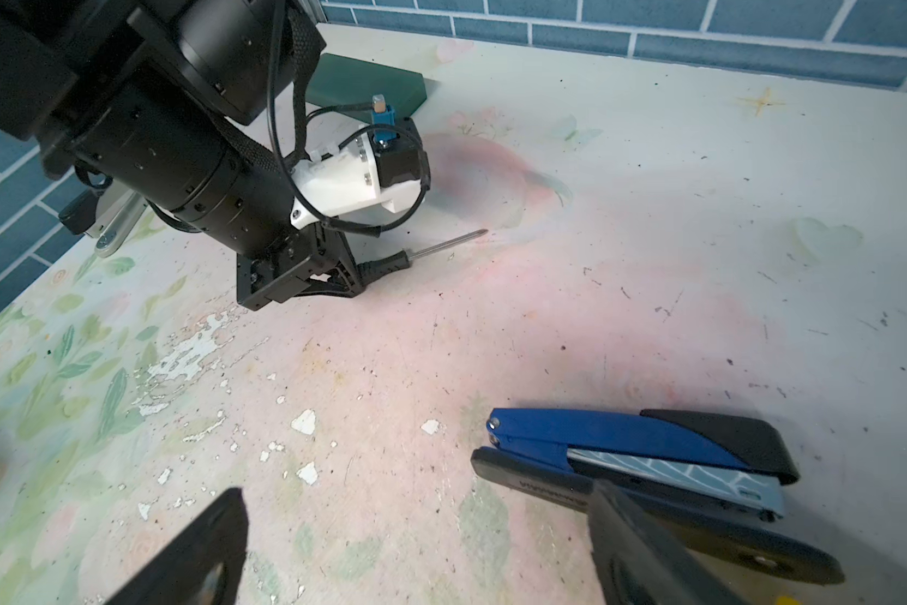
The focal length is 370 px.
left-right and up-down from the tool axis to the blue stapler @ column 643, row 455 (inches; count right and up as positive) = (5, -3)
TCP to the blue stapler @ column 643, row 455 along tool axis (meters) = 0.07
